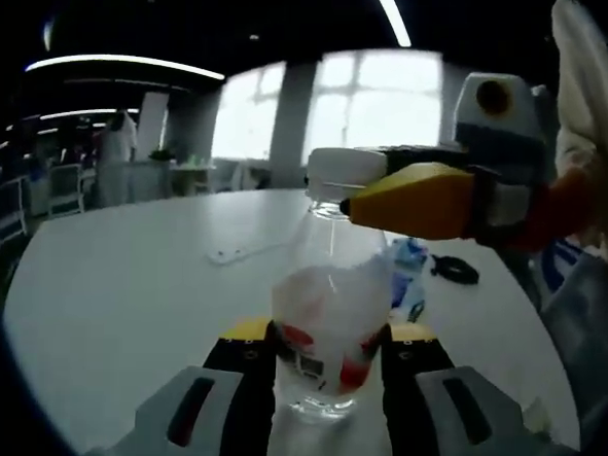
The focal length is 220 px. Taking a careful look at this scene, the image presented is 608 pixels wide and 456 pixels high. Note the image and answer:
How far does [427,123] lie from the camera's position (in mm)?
1983

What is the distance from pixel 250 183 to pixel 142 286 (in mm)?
2928

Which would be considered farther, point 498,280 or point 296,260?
point 498,280

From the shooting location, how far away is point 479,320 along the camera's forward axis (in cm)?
23.0

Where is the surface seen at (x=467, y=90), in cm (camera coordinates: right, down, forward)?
(11.7, -10.3, 10.3)

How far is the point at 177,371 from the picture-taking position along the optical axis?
0.137 metres

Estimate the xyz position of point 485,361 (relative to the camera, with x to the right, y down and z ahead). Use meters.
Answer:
(0.208, 0.159, 0.153)

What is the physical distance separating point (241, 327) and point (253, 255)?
0.300 m

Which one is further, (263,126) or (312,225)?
(263,126)

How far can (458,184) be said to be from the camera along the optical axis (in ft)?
0.196

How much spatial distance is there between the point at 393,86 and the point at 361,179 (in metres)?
2.839

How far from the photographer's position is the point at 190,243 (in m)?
0.401

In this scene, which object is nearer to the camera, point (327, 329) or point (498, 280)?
point (327, 329)

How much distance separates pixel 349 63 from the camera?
2318mm

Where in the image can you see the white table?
[126,292]

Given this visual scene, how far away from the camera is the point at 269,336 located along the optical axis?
94mm

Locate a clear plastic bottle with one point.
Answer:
[331,329]

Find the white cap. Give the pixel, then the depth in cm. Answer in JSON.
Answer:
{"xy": [331, 169], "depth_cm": 7.6}

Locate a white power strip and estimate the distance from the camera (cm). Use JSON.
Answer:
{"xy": [237, 252], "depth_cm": 39.5}

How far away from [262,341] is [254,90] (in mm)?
4128

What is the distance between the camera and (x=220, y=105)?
3776 mm
